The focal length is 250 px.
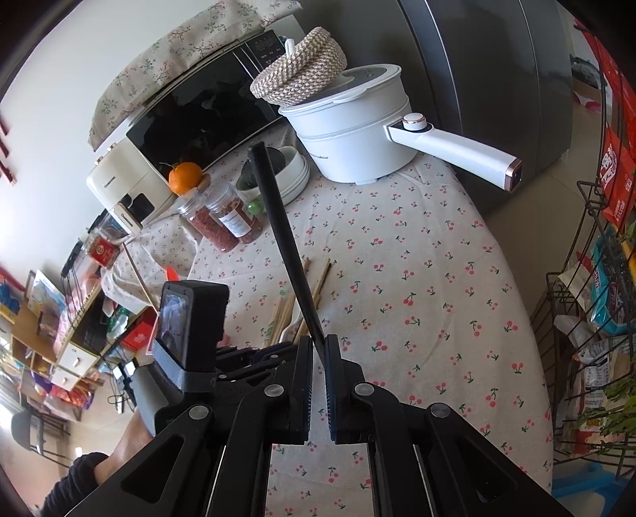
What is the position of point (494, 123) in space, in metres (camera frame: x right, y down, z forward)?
(0.395, -0.353, 0.363)

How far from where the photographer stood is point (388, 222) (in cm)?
35.2

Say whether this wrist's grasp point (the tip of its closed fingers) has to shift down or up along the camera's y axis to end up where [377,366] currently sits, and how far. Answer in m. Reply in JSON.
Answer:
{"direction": "down", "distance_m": 0.057}

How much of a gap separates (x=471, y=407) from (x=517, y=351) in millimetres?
73

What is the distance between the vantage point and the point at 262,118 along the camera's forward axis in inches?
20.40

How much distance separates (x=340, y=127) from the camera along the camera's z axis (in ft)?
1.050

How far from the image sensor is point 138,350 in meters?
1.006

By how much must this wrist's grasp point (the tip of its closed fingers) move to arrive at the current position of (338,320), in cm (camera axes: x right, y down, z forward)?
(2.1, 1.4, 17.3)

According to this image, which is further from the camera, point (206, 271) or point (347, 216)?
point (206, 271)

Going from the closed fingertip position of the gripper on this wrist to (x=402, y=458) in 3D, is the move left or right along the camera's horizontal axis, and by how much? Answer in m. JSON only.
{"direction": "right", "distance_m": 0.020}

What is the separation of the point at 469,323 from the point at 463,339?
0.019 m

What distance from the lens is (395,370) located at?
0.237 meters

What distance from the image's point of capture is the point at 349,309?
0.997 ft

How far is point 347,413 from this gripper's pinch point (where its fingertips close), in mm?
58

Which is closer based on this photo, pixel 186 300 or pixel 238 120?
pixel 186 300

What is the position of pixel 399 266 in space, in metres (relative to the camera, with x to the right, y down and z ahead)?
(0.103, -0.018, 0.305)

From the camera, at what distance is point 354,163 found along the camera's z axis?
1.246 ft

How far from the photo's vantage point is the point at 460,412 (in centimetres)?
18.0

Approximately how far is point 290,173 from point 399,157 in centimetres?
20.5

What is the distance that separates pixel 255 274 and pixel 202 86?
47.9cm

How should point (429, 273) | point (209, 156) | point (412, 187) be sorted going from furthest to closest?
point (209, 156) > point (412, 187) > point (429, 273)

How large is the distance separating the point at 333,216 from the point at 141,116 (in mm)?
538

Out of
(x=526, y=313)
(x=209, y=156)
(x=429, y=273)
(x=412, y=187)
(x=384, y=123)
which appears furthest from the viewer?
(x=209, y=156)

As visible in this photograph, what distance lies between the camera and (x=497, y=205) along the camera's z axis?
573mm

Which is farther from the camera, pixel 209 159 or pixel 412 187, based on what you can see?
pixel 209 159

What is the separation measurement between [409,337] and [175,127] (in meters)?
0.657

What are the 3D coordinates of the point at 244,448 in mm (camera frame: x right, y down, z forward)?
(-20, 45, 53)
